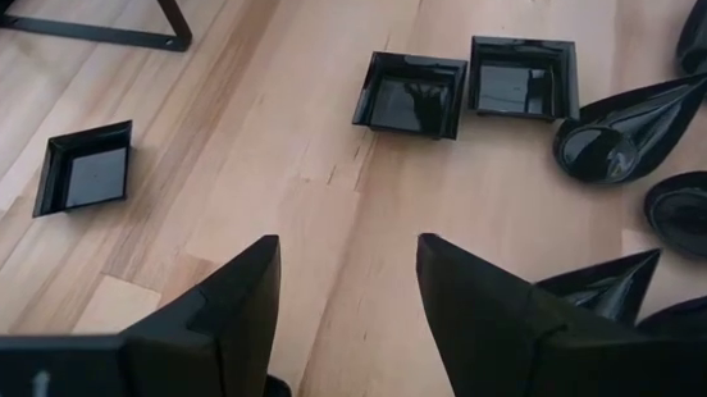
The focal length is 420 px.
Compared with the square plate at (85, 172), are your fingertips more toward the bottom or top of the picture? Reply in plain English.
The fingertips are nearer the bottom of the picture than the square plate at (85, 172).
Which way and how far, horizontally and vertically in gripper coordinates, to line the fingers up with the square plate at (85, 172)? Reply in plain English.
It's 6.6 inches to the left and 1.3 inches down.
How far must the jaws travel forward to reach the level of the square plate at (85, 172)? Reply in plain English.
Something like 6.8 inches.
